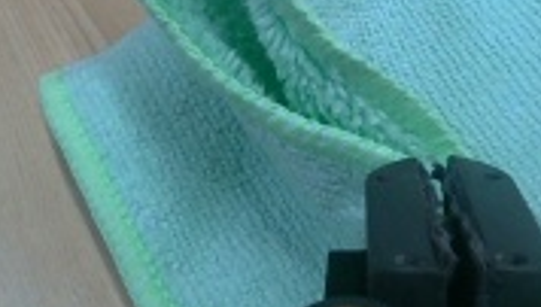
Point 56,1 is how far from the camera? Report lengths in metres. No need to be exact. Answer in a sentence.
The depth of point 56,1 is 0.21 m.
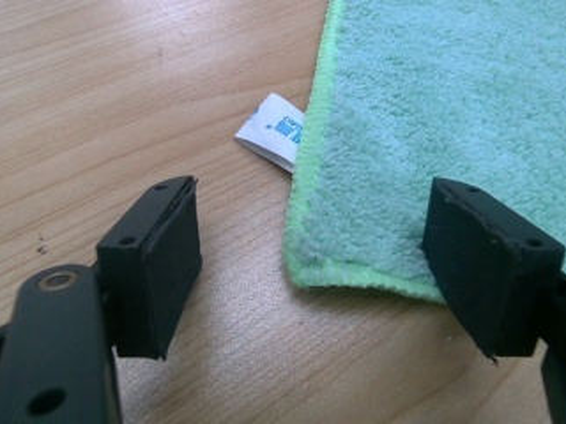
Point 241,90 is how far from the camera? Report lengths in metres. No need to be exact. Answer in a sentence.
The depth of point 241,90 is 0.13 m.
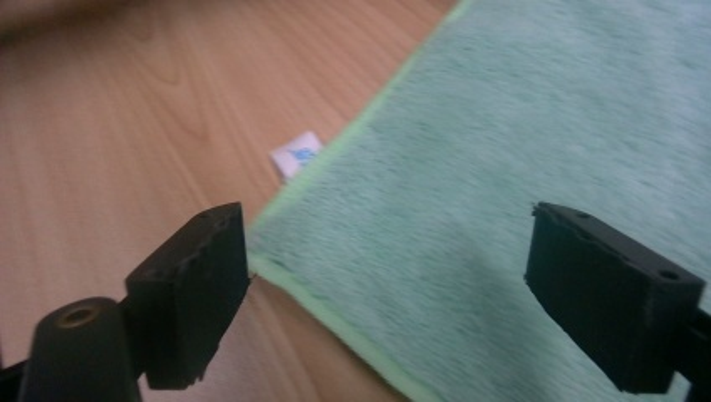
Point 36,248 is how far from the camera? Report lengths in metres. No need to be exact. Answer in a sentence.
The depth of point 36,248 is 0.15 m.
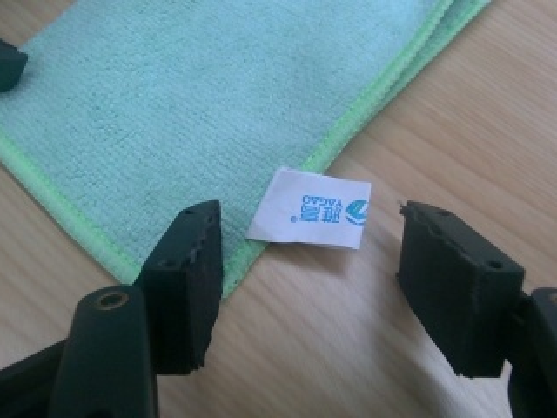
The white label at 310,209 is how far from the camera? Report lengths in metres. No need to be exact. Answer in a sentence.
The depth of the white label at 310,209 is 0.10 m.
